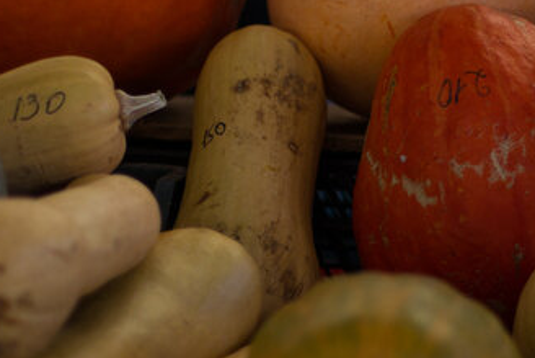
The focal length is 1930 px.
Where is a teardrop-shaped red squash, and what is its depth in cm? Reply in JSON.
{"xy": [475, 152], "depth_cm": 129.6}
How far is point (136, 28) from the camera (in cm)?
152.0
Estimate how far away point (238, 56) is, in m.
1.446
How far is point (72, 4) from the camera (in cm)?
148.8
